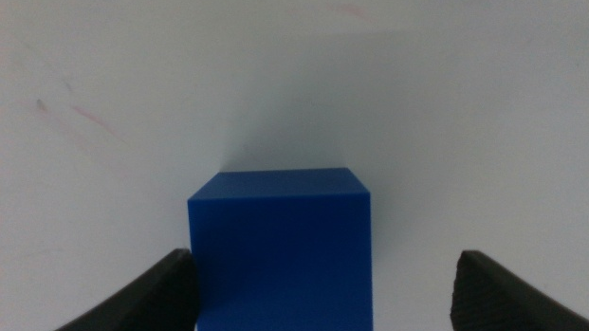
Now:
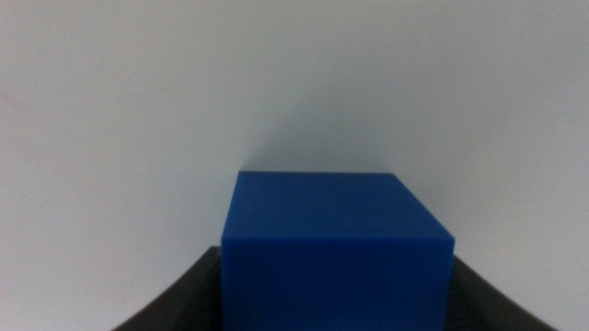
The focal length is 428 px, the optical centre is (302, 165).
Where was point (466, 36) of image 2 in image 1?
[458, 72]
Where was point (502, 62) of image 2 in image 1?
[491, 93]
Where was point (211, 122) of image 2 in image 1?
[239, 146]
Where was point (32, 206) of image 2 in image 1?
[79, 221]
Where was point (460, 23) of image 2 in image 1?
[453, 61]
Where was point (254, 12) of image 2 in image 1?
[279, 53]
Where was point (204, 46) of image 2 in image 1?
[236, 82]
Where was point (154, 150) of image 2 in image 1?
[189, 170]
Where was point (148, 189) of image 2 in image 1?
[182, 206]
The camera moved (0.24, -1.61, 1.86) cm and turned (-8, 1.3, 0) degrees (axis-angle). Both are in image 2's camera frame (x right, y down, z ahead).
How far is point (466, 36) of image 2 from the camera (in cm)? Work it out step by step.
In image 1: (458, 72)
Lens distortion: small
Corrected for the turn = (458, 72) rotated by (8, -1.3, 0) degrees = (453, 8)
Disparity in y = 8 - 36 = -28 px
Pixels from centre = 8 - 165 = -157 px
Depth = (focal length * move down - pixels from centre * move ahead) / disparity = (428 * (-1.61) - (-157) * 1.86) / (-28) = (-689.08 - (-292.02)) / (-28) = -397.06 / (-28) = 14.2 cm
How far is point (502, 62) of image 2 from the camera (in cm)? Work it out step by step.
In image 1: (491, 93)
Lens distortion: small
Corrected for the turn = (491, 93) rotated by (8, -1.3, 0) degrees = (486, 31)
Disparity in y = 31 - 62 = -31 px
Pixels from centre = 31 - 165 = -134 px
Depth = (focal length * move down - pixels from centre * move ahead) / disparity = (428 * (-1.61) - (-134) * 1.86) / (-31) = (-689.08 - (-249.24)) / (-31) = -439.84 / (-31) = 14.2 cm
